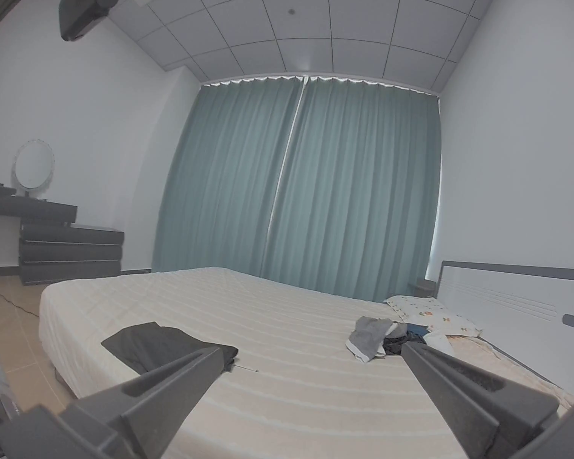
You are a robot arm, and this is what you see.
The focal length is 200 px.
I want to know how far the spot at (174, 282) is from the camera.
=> Approx. 3 ft.
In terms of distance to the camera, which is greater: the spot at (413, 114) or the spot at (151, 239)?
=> The spot at (151, 239).
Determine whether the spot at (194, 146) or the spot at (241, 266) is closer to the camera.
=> The spot at (241, 266).
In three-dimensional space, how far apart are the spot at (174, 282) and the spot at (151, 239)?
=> Approx. 6 ft.
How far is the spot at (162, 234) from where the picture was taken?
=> Approx. 8 ft.
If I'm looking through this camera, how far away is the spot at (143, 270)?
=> Approx. 8 ft.
